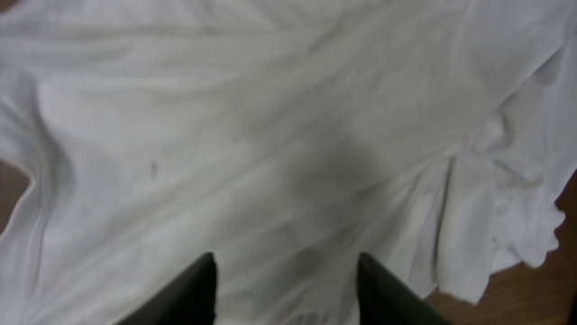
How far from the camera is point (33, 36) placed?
0.519 feet

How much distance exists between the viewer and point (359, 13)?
0.233 metres

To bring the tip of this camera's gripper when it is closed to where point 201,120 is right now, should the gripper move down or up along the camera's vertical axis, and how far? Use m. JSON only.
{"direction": "up", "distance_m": 0.062}

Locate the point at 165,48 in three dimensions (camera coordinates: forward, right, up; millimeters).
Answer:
(183, -78, 72)

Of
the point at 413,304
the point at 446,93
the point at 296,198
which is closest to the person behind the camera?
the point at 413,304

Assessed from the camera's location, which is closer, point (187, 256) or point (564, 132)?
point (187, 256)

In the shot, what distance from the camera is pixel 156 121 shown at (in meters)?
0.186

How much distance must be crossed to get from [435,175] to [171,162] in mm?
239

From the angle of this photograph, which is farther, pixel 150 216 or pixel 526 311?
pixel 526 311

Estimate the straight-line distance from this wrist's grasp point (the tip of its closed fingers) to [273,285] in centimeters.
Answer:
15.1

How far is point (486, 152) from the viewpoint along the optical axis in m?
0.311

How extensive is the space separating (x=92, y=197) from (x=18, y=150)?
0.044 m

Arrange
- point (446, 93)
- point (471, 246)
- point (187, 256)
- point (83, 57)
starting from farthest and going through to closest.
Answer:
point (471, 246) → point (446, 93) → point (187, 256) → point (83, 57)

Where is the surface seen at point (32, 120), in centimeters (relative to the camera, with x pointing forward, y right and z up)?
(16.2, -14.4, 2.4)

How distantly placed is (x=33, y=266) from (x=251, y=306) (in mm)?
143

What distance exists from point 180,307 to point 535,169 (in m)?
0.431

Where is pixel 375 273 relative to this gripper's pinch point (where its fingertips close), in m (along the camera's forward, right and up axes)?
(-0.018, 0.024, 0.005)

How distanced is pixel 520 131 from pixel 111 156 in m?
0.403

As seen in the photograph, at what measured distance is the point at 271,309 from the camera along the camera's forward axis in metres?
0.234

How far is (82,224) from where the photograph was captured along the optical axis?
0.580 ft

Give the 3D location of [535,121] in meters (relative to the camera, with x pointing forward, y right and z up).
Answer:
(0.338, 0.288, 0.049)

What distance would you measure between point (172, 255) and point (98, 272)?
1.74 inches

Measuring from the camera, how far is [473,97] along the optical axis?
0.962 feet

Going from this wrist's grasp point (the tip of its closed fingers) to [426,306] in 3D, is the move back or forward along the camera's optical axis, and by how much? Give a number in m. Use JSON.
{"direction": "back", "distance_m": 0.033}

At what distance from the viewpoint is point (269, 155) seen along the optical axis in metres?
0.218

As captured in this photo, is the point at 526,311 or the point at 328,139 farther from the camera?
the point at 526,311

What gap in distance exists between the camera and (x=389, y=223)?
0.270 meters
